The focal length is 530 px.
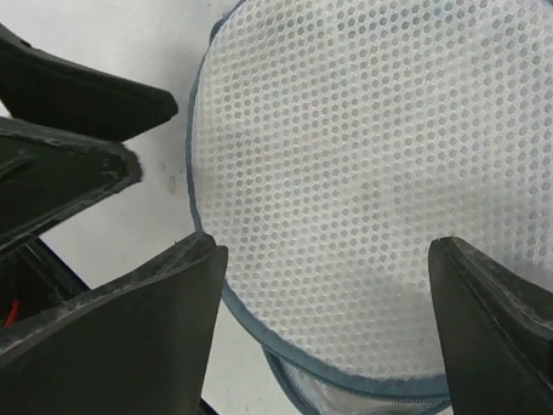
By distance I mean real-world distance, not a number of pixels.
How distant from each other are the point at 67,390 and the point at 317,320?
135 millimetres

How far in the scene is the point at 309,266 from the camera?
20.2 centimetres

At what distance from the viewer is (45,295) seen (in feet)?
1.458

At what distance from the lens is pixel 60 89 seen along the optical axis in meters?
0.271

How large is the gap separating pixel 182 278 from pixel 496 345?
0.213 feet

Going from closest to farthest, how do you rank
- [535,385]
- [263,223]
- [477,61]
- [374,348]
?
[535,385]
[477,61]
[374,348]
[263,223]

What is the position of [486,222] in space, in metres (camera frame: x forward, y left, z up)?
(0.164, -0.068, -0.005)

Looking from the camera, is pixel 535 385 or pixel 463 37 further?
pixel 463 37

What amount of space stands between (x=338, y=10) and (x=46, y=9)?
0.368 metres

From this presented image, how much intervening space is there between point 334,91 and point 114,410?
0.452 ft

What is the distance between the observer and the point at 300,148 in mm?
203

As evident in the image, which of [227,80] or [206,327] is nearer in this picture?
[206,327]

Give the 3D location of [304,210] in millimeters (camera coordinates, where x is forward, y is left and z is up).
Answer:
(203, -11, -1)

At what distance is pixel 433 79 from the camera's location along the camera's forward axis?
17.0 cm

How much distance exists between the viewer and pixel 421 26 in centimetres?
16.9

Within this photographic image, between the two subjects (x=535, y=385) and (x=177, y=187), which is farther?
(x=177, y=187)

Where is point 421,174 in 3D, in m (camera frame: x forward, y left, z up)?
(0.176, -0.050, 0.011)

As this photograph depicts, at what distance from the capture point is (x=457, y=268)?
116 millimetres

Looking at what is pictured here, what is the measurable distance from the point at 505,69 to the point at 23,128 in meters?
0.160

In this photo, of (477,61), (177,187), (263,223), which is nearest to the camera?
(477,61)

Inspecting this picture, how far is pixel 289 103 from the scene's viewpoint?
0.665 ft

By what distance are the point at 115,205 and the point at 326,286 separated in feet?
0.774

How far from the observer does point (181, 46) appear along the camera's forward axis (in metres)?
0.334
